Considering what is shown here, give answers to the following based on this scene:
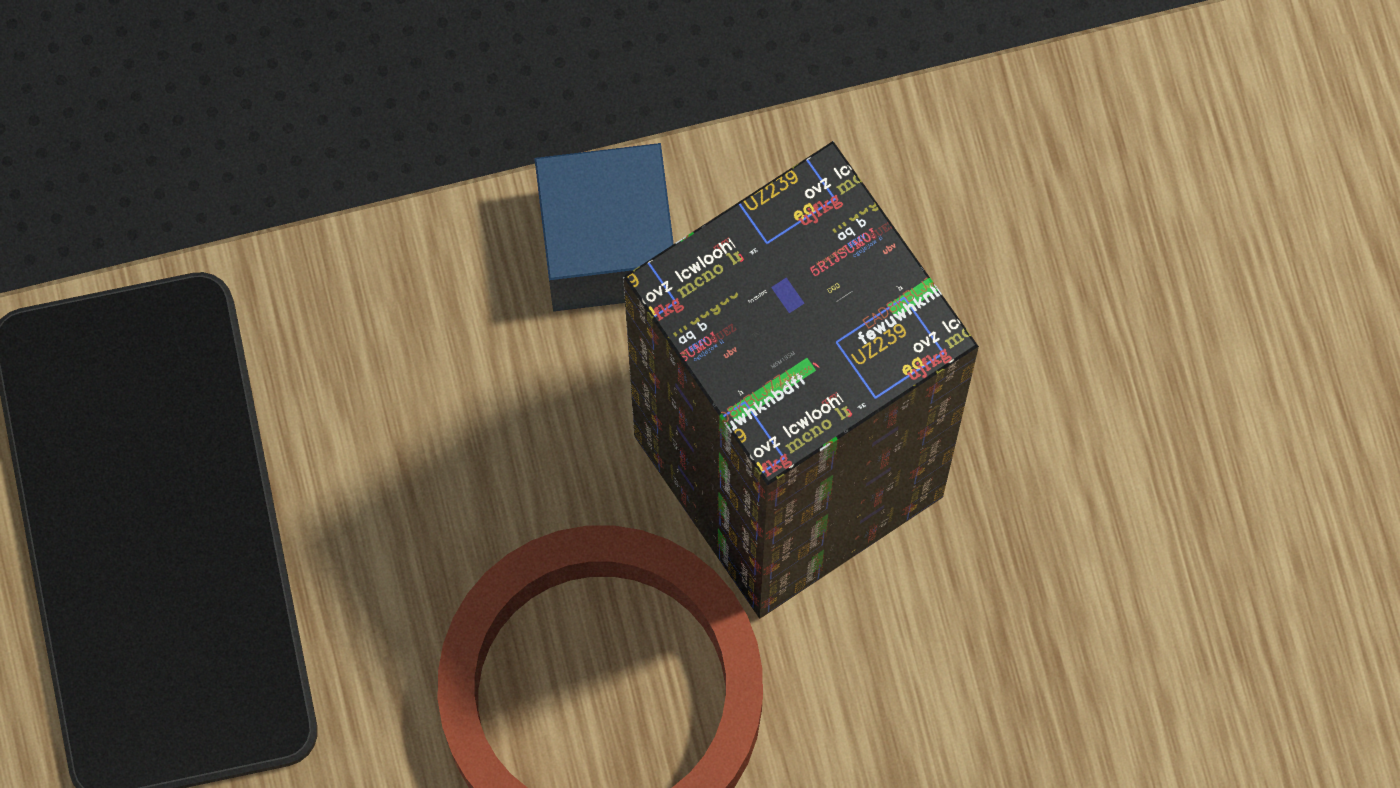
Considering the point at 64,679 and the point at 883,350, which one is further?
the point at 64,679

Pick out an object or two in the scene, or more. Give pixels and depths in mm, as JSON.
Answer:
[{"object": "block", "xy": [601, 220], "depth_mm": 1393}]

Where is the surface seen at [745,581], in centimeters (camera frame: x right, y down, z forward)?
(1.4, 5.7, 138.0)

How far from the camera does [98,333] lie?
141.7cm

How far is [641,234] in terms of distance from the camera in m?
1.392

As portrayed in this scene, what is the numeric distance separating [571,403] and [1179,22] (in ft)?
0.751

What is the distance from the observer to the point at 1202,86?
4.737 feet

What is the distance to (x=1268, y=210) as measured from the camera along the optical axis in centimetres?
143.4

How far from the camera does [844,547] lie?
1.382 metres

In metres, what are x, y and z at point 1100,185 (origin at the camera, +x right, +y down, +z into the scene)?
(0.126, -0.066, 1.436)

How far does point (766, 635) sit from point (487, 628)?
0.088m

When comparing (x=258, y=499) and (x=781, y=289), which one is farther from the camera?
(x=258, y=499)

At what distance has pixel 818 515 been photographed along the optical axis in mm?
1305

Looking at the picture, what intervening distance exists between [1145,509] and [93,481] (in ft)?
1.066

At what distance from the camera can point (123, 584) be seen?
1.398 m

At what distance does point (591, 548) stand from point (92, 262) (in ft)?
2.686

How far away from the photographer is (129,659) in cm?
139.3
